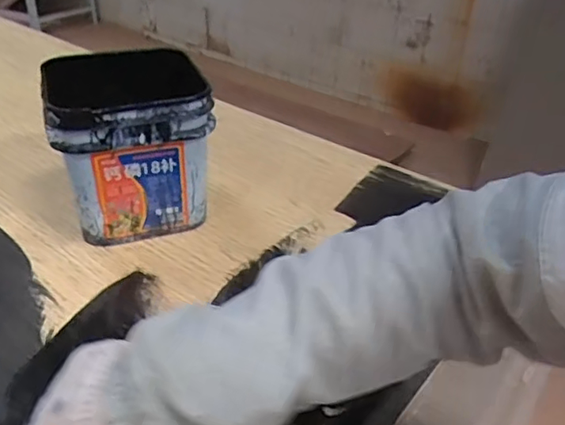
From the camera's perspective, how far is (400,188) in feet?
3.01

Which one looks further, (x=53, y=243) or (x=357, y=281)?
(x=53, y=243)

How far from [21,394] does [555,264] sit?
498 millimetres

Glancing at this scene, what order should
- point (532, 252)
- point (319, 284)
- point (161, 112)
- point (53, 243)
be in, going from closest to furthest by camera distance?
point (532, 252), point (319, 284), point (161, 112), point (53, 243)

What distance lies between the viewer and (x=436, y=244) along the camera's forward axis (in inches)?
14.74

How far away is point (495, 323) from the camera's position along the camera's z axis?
1.195ft

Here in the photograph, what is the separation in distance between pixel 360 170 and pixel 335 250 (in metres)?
0.58

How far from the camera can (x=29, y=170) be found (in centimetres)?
89.6

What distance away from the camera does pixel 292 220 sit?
826 mm

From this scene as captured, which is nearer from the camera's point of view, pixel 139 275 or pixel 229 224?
pixel 139 275

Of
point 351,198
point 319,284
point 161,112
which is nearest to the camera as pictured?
point 319,284

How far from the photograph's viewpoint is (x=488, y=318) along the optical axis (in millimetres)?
362

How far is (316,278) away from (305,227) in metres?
0.44

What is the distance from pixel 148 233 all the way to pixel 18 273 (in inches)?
6.58

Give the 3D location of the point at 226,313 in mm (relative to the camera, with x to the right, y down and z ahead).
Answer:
(-38, 68, 379)

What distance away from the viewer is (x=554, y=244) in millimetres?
326

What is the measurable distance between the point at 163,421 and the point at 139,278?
382mm

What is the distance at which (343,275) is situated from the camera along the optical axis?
37.5 centimetres

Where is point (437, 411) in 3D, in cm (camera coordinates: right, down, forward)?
(15.8, 20.3, 57.3)

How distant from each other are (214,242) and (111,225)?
0.14 metres

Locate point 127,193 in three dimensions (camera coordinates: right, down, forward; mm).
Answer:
(-198, -25, 719)

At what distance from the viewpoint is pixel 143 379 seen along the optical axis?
34.6cm

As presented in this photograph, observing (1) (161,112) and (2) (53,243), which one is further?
(2) (53,243)
